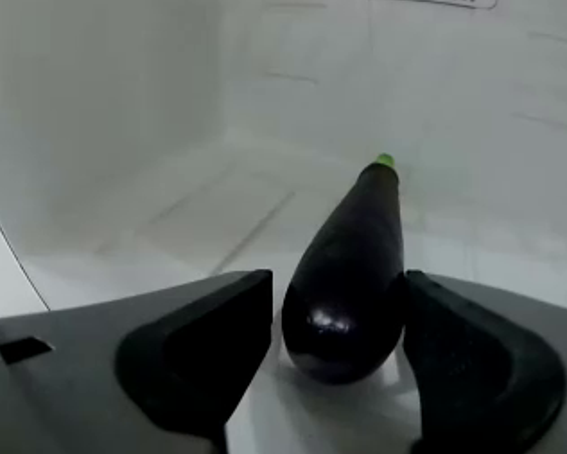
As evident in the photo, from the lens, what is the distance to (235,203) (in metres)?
0.201

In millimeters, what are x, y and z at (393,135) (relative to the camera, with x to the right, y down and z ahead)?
(84, -67, 186)

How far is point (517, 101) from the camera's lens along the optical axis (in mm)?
125

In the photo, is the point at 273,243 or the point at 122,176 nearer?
the point at 273,243

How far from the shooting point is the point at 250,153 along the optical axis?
25.0 centimetres

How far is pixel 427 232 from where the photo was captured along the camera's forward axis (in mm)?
182

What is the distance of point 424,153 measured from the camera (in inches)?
7.15

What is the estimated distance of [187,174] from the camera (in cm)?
22.2

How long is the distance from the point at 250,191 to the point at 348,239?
12.5 cm

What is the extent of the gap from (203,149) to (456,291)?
0.236 metres

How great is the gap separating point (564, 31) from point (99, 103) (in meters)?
0.312

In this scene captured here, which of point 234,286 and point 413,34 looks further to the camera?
point 413,34

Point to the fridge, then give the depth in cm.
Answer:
(124, 40), 14.4 cm

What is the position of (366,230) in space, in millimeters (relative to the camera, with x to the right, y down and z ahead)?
(32, 2, 104)

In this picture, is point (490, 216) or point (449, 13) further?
point (490, 216)

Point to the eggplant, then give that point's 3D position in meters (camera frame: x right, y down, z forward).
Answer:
[347,279], at (0.020, 0.017, 0.090)

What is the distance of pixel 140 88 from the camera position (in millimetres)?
173

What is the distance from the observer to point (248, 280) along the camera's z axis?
102 millimetres

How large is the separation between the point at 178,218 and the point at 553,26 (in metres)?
0.284
